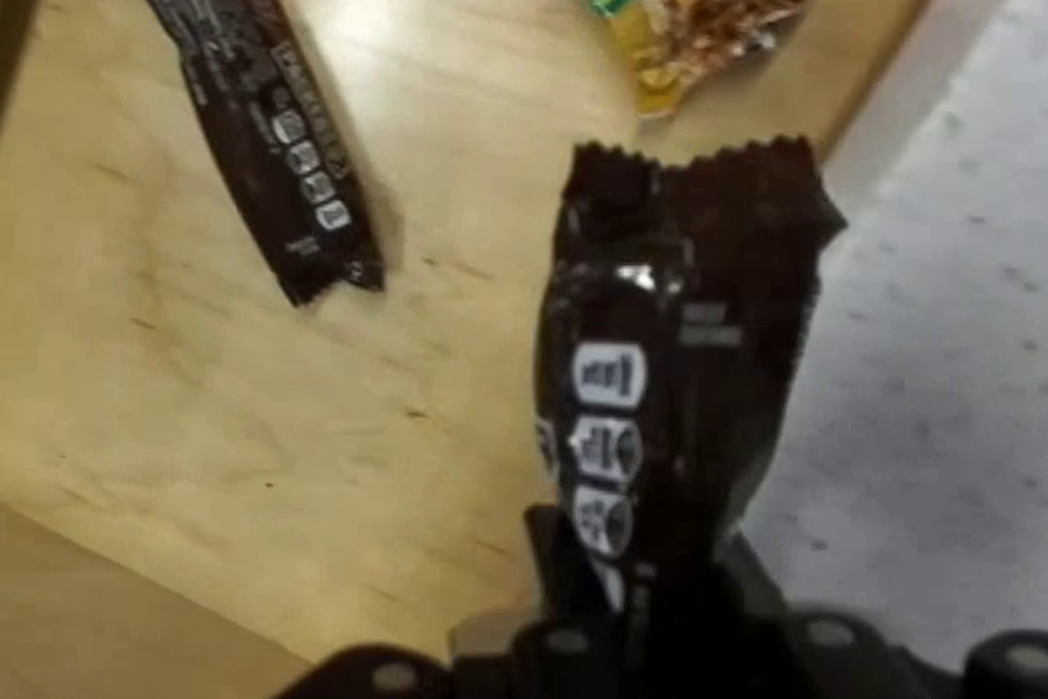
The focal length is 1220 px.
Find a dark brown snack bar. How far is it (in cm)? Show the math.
Location: (289, 170)
Opposite edges: (190, 98), (300, 45)
Size in pixels = sqrt((300 - 190)^2 + (98 - 45)^2) = 122 px
True size ≈ 3.2 cm
Depth = focal length * true size / size in pixels = 1220 * 3.2 / 122 = 32.0 cm
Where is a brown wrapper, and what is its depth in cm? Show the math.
Location: (683, 287)
Opposite edges: (536, 345), (782, 421)
Size in pixels = sqrt((782 - 536)^2 + (421 - 345)^2) = 257 px
True size ≈ 2.9 cm
Depth = focal length * true size / size in pixels = 1220 * 2.9 / 257 = 13.8 cm
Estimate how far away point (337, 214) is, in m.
0.326
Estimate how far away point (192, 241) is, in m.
0.361
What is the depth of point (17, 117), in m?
0.354
